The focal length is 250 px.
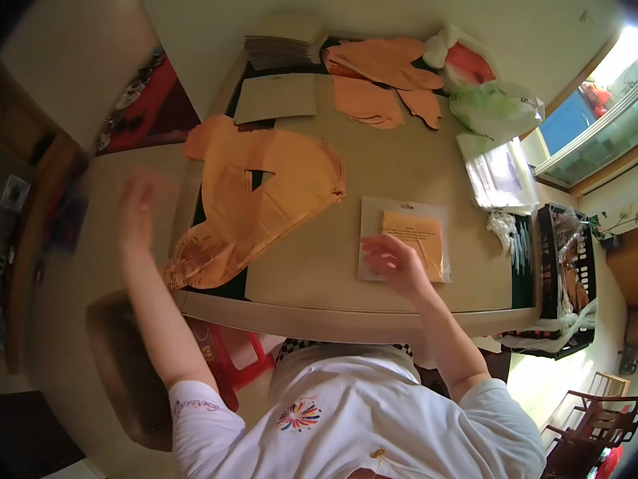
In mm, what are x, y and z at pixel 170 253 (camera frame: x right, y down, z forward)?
(-312, 30, 445)

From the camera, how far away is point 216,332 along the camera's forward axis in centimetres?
69.6

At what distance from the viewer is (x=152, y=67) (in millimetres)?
1459

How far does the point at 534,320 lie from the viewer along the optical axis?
0.448 meters

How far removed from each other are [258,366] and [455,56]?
1.402 metres

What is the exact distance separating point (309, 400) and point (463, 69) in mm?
994

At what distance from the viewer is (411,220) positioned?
0.468 m

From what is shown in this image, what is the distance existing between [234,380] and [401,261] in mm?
683

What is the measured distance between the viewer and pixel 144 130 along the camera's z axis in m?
1.352

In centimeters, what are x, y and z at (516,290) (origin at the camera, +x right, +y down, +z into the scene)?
(48.7, 12.9, 45.2)

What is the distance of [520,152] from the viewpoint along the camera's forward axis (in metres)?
0.525

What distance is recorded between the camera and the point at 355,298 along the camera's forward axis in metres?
0.449

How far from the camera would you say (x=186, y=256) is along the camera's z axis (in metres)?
0.442

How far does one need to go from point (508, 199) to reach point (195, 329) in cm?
90.3

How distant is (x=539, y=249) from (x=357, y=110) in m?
0.630

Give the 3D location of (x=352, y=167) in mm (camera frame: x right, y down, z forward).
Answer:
(68, -147, 487)

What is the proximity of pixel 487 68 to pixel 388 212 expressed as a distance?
2.332ft

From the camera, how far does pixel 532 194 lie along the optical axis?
1.561ft
